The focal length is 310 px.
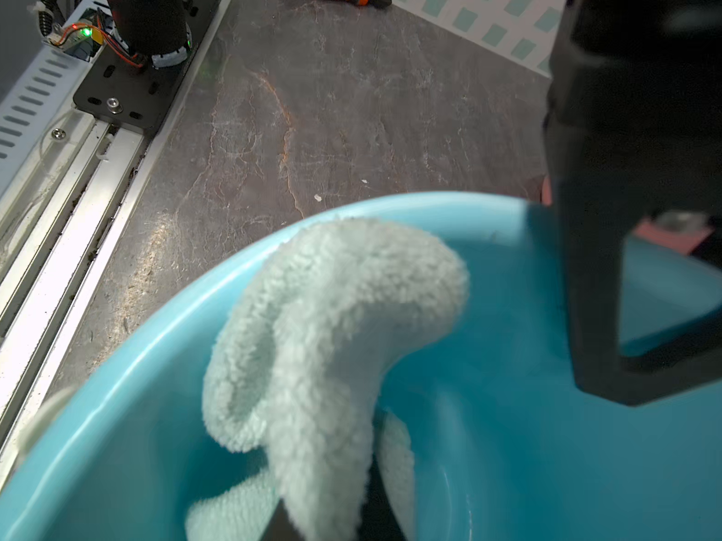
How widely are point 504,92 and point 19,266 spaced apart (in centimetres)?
61.9

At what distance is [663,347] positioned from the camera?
0.09 m

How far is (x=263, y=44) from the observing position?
0.35m

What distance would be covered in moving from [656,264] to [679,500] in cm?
8.1

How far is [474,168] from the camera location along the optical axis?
42.1 centimetres

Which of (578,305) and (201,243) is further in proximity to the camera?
(201,243)

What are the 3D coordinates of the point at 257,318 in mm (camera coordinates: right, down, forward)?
(-23, 10, 66)

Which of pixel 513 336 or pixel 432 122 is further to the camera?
pixel 432 122

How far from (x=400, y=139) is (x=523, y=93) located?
27.5cm

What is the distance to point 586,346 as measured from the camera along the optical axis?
0.295ft

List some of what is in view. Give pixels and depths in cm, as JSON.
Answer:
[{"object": "mint cloth", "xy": [322, 339], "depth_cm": 5.8}]

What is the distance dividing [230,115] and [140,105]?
0.08 m

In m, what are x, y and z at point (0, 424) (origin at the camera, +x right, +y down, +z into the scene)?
(-0.236, 0.094, 0.178)

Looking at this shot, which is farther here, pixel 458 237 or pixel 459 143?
pixel 459 143

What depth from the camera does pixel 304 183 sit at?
0.32 m

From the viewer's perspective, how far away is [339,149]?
1.144ft

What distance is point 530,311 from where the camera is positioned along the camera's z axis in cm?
10.0

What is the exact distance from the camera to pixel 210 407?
0.07m
